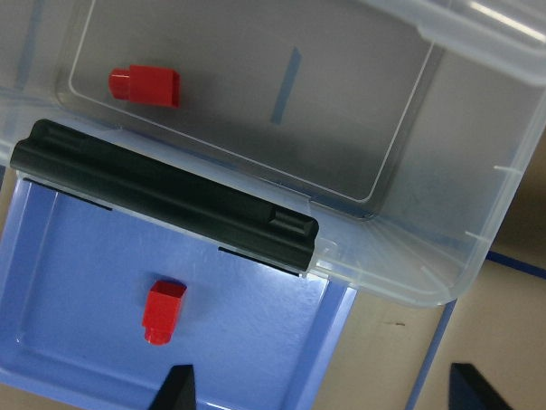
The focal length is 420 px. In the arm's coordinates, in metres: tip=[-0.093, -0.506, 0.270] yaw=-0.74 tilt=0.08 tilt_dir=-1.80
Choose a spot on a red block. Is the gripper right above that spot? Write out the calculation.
Red block: pixel (143, 85)
Spot straight below the gripper: (305, 282)
Error right in the picture ≈ -0.131 m
Error up in the picture ≈ 0.138 m
Picture right, in the arm's axes = (cos(yaw), sin(yaw)) = (cos(-0.74), sin(-0.74)) = (0.738, -0.674)
Picture up, in the arm's axes = (-sin(yaw), cos(yaw)) = (0.674, 0.738)
Move = error right × picture right + error up × picture up = -0.131 × (0.738, -0.674) + 0.138 × (0.674, 0.738) = (-0.004, 0.190) m
New position = tip + move = (-0.093, -0.506) + (-0.004, 0.190) = (-0.097, -0.316) m
Length of the move = √((-0.004)² + 0.190²) = 0.190 m
Lined up (within 0.02 m)? 0.190 ≥ 0.02, so no
